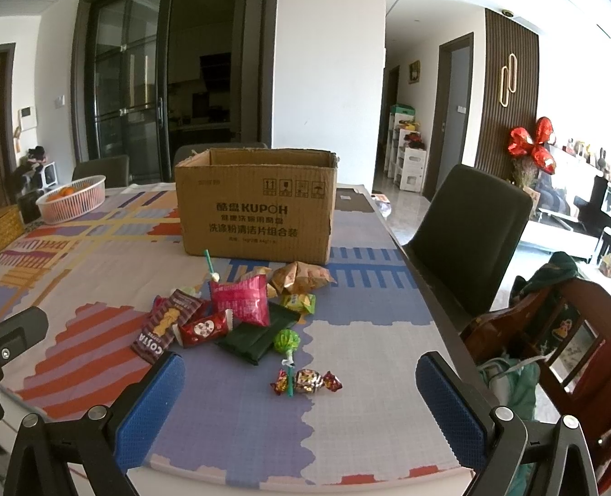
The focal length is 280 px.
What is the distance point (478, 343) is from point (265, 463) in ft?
1.310

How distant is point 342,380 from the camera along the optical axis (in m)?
0.242

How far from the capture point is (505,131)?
1946mm

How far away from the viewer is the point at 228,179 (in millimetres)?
362

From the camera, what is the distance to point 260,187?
0.366m

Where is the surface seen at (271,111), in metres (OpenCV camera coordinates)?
(-0.182, -0.764, 1.422)

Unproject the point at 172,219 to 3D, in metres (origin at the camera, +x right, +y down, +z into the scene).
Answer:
(-0.294, -0.067, 0.571)

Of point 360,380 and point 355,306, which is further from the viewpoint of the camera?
point 355,306

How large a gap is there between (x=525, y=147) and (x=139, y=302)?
9.424 feet

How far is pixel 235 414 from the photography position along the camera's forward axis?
0.662ft

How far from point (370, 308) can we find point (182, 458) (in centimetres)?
27.0

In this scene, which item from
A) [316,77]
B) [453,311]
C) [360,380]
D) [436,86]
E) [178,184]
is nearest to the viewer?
[360,380]

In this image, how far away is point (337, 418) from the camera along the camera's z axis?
205mm

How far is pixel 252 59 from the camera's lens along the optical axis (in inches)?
55.64

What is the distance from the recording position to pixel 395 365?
10.18 inches

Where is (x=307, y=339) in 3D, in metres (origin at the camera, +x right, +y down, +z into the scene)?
(0.002, 0.098, 0.289)

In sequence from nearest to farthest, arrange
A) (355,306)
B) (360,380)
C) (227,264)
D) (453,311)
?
(360,380), (355,306), (227,264), (453,311)

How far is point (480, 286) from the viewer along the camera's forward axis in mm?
636

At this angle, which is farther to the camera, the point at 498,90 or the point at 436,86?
the point at 436,86

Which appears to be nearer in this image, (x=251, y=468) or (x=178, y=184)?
(x=251, y=468)

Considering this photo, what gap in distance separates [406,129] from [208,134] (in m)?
2.697

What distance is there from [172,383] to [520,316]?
54.5 cm

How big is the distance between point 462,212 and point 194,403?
0.820 m
